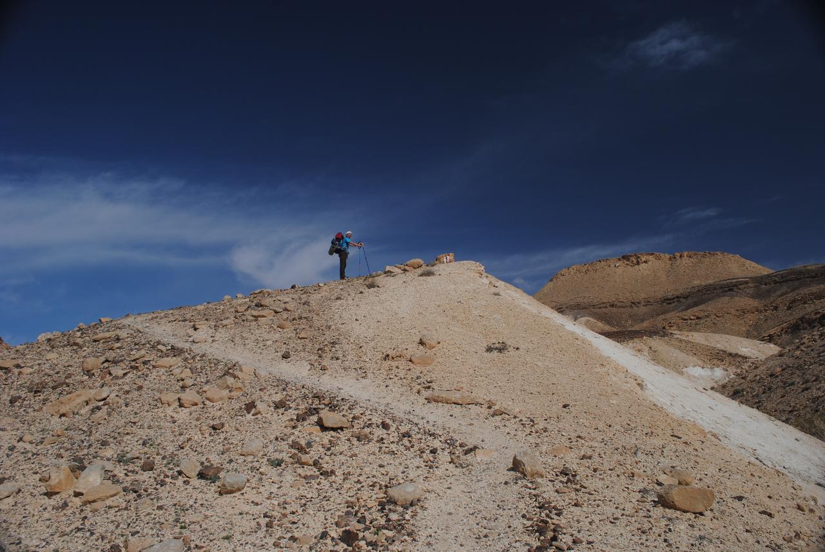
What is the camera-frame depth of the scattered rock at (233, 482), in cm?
653.5
